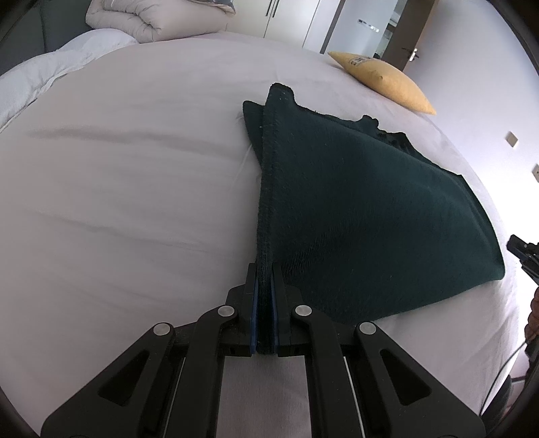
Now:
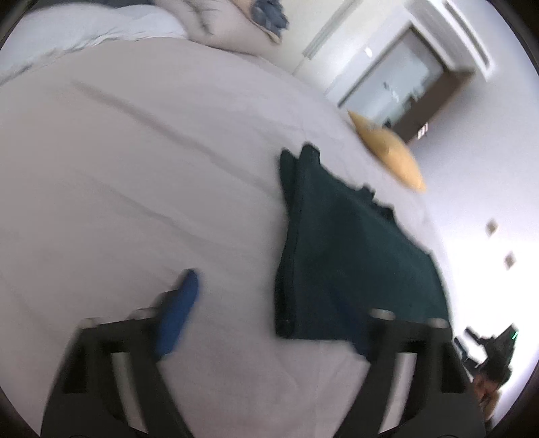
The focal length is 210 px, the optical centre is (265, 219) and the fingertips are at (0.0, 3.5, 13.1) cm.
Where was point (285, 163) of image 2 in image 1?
[250, 116]
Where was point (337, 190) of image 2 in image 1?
[328, 128]
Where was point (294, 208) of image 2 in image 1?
[264, 166]
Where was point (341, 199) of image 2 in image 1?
[335, 138]
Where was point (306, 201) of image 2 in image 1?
[281, 153]
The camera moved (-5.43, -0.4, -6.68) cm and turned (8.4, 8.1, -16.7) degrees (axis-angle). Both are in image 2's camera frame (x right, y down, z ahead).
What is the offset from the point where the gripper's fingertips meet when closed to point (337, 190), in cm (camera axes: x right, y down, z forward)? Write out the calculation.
Match in image 1: (328, 128)
Lens distortion: large, but it mostly cancels out here
With the camera's turn undone = (328, 128) rotated by (-8.4, -8.1, 16.7) degrees = (312, 181)
Parallax in x = 312 - 337 = -25 px
Pixels from centre = 312 - 265 = 47 px
Depth = (focal length * move right - pixels from centre * move ahead) / parallax = (210 * (-5.43) - 47 * (-6.68)) / (-25) = (-1140.3 - (-313.96)) / (-25) = -826.34 / (-25) = 33.1 cm
Right of the camera: about 12.0 cm
Down from the camera: about -4.8 cm
Offset = (right, down, depth) - fingertips = (12.0, -4.8, 33.1) - (0.0, 3.5, 13.1) = (12.0, -8.3, 20.0) cm
Between the fingers? no
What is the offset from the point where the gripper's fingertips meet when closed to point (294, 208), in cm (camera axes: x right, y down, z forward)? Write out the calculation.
Match in image 1: (264, 166)
Lens distortion: small
With the camera's turn undone = (264, 166) rotated by (-8.4, -8.1, 16.7) degrees = (246, 195)
Parallax in x = 246 - 294 = -48 px
Pixels from centre = 246 - 265 = -19 px
Depth = (focal length * move right - pixels from centre * move ahead) / parallax = (210 * (-5.43) - (-19) * (-6.68)) / (-48) = (-1140.3 - 126.92) / (-48) = -1267.22 / (-48) = 26.4 cm
Right of the camera = (x - centre x) * depth / focal length = (294 - 265) * 26.4 / 210 = 3.6 cm
Down from the camera = (y - centre y) * depth / focal length = (208 - 219) * 26.4 / 210 = -1.4 cm
Offset = (right, down, depth) - fingertips = (3.6, -1.4, 26.4) - (0.0, 3.5, 13.1) = (3.6, -4.9, 13.3) cm
Between the fingers? no
